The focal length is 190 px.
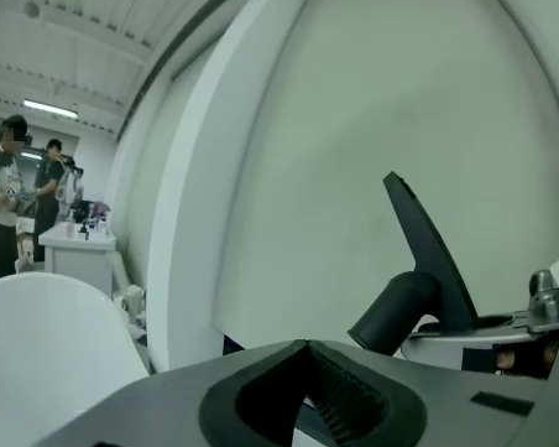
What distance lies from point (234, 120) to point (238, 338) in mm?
629

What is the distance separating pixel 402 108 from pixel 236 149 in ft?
1.434

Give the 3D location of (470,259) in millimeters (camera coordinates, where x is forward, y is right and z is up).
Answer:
(203, 300, -47)

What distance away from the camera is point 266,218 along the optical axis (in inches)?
19.27

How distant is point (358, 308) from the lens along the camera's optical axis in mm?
302

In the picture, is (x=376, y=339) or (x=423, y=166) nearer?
(x=376, y=339)

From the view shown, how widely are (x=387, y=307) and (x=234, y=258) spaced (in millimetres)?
481

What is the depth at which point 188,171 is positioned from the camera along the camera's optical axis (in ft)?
1.470

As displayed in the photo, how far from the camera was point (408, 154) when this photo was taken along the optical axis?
29.8 cm

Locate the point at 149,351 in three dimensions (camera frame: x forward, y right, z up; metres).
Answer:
(0.512, -0.482, -0.432)

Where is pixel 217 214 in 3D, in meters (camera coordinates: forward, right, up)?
(0.514, -0.173, 0.026)

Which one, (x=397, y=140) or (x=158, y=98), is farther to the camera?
(x=158, y=98)

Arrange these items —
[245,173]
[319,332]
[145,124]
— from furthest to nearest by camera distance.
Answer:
[145,124] → [245,173] → [319,332]

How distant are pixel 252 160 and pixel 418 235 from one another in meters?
0.522

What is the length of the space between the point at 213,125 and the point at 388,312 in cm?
55.8

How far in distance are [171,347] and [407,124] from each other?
77.7 cm

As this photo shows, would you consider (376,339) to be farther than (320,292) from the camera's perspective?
No

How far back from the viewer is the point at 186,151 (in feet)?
1.554

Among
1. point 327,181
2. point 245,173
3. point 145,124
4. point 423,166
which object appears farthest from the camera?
point 145,124

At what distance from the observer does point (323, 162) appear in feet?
1.354

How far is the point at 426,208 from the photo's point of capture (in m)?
0.264

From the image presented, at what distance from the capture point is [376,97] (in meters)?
0.359

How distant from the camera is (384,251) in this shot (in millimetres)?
296
